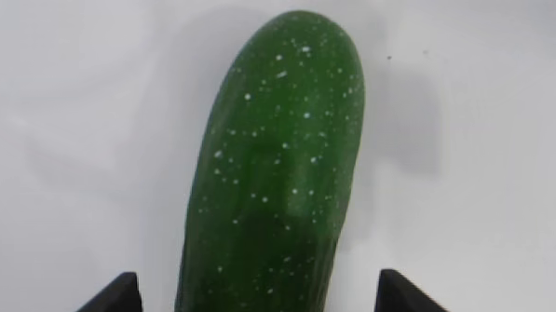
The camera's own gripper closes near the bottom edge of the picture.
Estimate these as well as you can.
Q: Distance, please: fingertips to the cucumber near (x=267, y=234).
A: 19 millimeters
